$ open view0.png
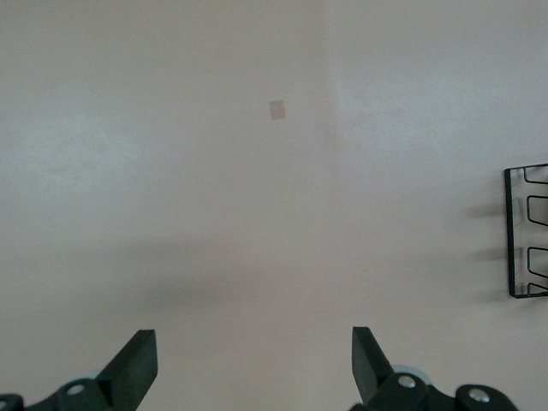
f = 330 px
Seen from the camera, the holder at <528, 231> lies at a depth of 56.3 cm.
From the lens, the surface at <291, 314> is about 58.6 cm away.
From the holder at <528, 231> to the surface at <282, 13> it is 55.0 cm.
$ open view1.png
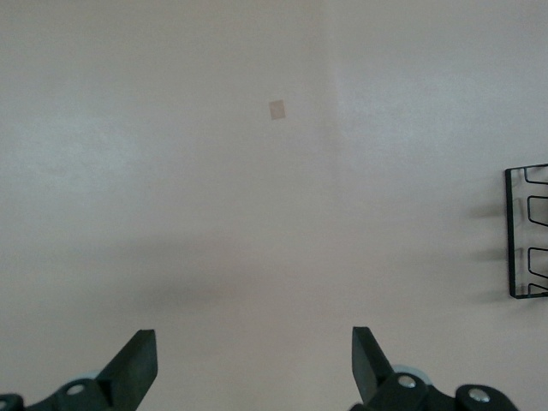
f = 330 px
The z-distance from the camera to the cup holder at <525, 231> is 56.2 cm.
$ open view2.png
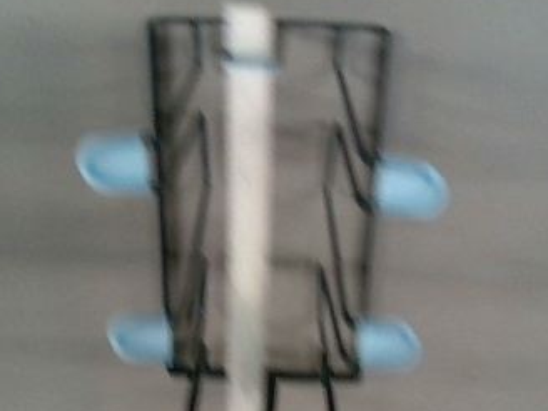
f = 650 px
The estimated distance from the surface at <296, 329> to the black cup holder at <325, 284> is 3.9 cm.
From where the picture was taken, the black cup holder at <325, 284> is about 41.5 cm away.
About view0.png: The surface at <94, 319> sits 59.3 cm from the camera.
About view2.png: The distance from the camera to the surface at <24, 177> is 40.2 cm.
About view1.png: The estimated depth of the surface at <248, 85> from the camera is 54.3 cm.
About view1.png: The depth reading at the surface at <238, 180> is 56.0 cm.
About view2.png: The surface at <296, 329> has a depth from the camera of 42.7 cm.
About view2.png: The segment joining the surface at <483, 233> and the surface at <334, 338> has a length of 11.9 cm.
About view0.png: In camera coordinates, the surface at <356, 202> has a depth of 56.3 cm.
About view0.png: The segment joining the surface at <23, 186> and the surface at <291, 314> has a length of 51.8 cm.
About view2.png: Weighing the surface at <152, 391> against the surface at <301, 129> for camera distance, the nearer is the surface at <301, 129>.
